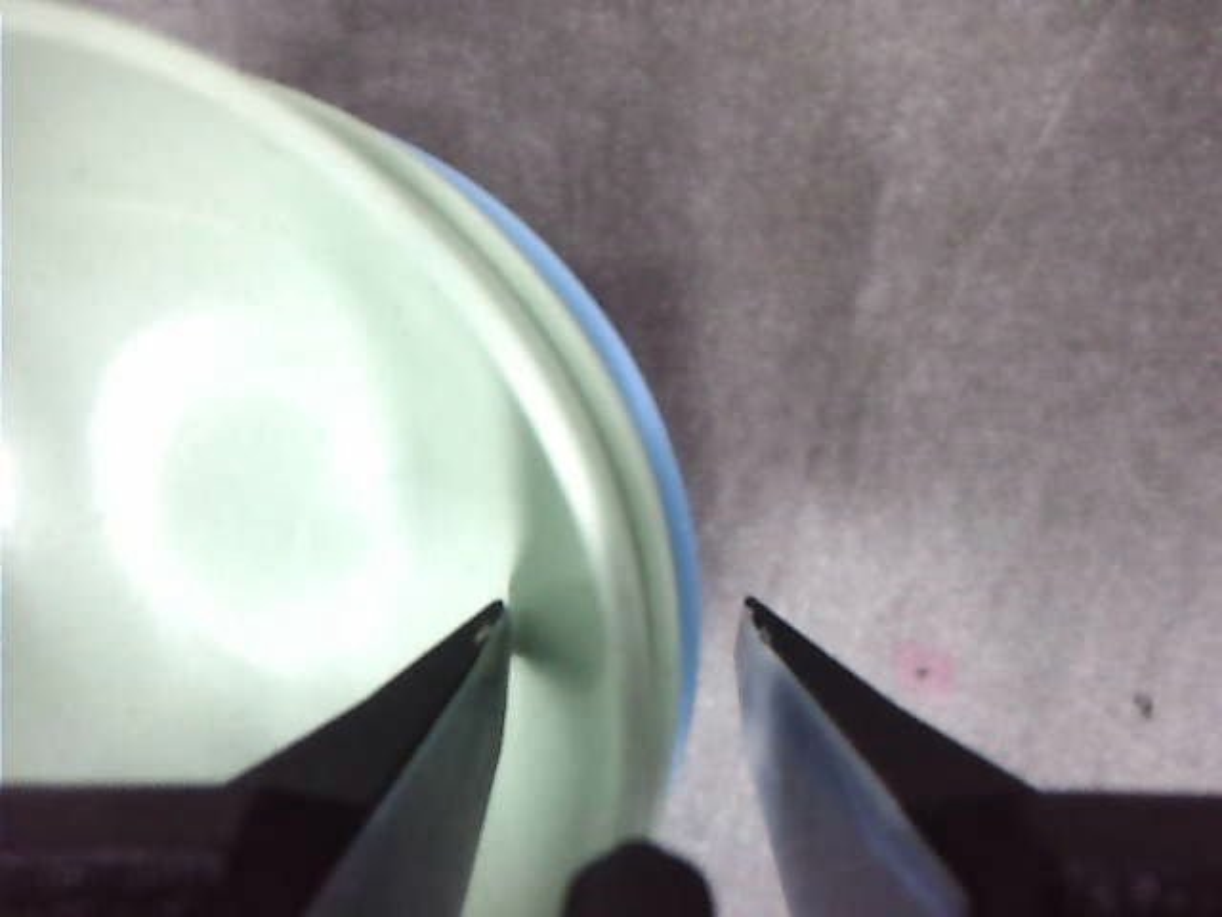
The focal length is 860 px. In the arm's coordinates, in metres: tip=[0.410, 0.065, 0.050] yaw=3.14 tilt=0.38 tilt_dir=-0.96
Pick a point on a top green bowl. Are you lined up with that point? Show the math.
Top green bowl: at (247, 459)
Where the gripper would land: (625, 621)
Offset right in the image ≈ -0.060 m
Offset up in the image ≈ 0.024 m
Image right, in the arm's axes = (cos(yaw), sin(yaw)) = (cos(3.14), sin(3.14)) = (-1.000, 0.002)
Image up, in the arm's axes = (-sin(yaw), cos(yaw)) = (-0.002, -1.000)
Move = offset right × image right + offset up × image up = -0.060 × (-1.000, 0.002) + 0.024 × (-0.002, -1.000) = (0.060, -0.024) m
New position = tip + move = (0.410, 0.065) + (0.060, -0.024) = (0.470, 0.041) m
Length of the move = √(0.060² + (-0.024)²) = 0.065 m
Lined up (within 0.02 m)? 0.065 ≥ 0.02, so no
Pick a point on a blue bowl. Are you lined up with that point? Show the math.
Blue bowl: at (652, 442)
Where the gripper would land: (625, 621)
Offset right in the image ≈ 0.008 m
Offset up in the image ≈ 0.029 m
Image right, in the arm's axes = (cos(yaw), sin(yaw)) = (cos(3.14), sin(3.14)) = (-1.000, 0.002)
Image up, in the arm's axes = (-sin(yaw), cos(yaw)) = (-0.002, -1.000)
Move = offset right × image right + offset up × image up = 0.008 × (-1.000, 0.002) + 0.029 × (-0.002, -1.000) = (-0.008, -0.029) m
New position = tip + move = (0.410, 0.065) + (-0.008, -0.029) = (0.402, 0.036) m
Length of the move = √((-0.008)² + (-0.029)²) = 0.030 m
Lined up (within 0.02 m)? 0.030 ≥ 0.02, so no
